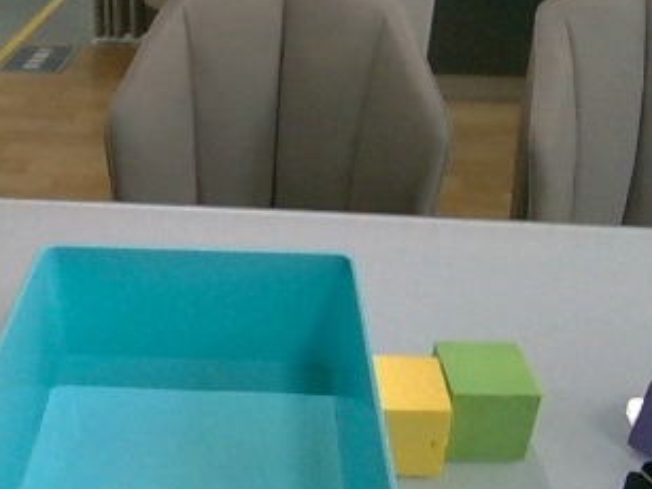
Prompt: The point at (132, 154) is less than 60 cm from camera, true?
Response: No.

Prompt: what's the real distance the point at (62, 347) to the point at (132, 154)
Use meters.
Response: My estimate is 0.499 m.

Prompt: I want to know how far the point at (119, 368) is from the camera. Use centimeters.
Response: About 65.8 cm.

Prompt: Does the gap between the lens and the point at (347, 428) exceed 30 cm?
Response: Yes.

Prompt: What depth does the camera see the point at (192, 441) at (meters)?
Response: The point at (192, 441) sits about 0.595 m away.

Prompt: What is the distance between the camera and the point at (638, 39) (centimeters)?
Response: The camera is 118.3 cm from the point at (638, 39).

